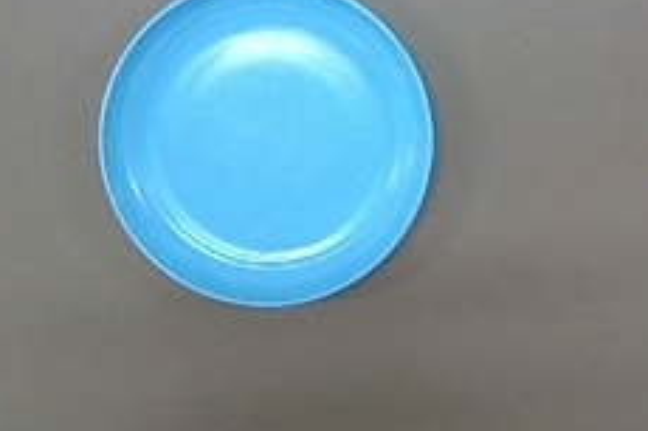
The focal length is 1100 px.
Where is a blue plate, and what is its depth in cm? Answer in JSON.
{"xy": [263, 142], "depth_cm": 66.6}
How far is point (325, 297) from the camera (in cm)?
68.1
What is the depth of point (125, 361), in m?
0.677
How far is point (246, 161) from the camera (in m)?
0.666
